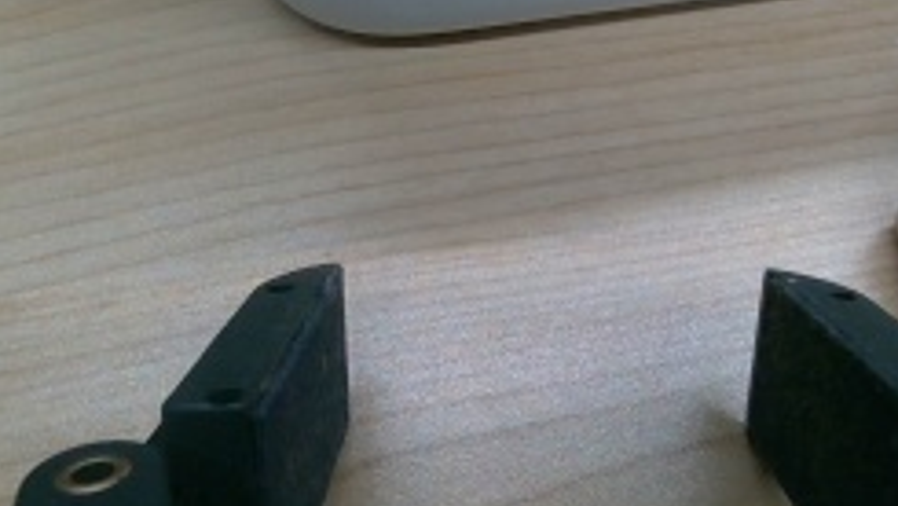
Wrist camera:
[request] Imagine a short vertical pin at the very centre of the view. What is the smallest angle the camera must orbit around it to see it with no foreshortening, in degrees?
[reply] 58
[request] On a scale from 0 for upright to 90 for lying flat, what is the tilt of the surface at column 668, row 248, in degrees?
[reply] 90
